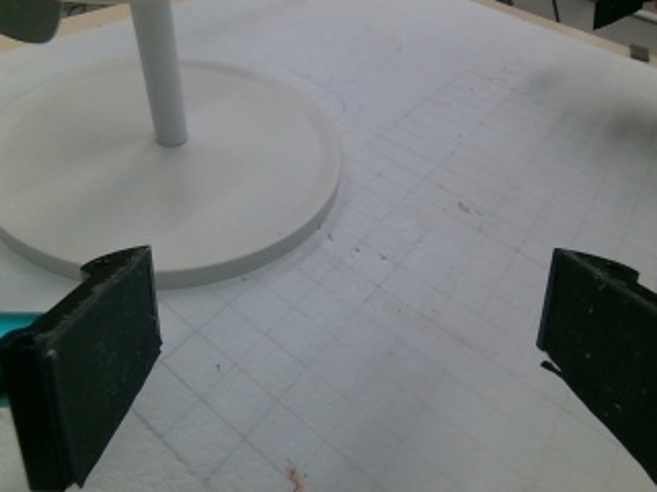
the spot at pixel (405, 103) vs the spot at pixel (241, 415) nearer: the spot at pixel (241, 415)
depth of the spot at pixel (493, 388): 19.8 centimetres
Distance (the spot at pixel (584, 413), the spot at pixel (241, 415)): 14.7 centimetres
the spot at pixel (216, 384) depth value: 17.8 centimetres
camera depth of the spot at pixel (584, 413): 19.8 centimetres
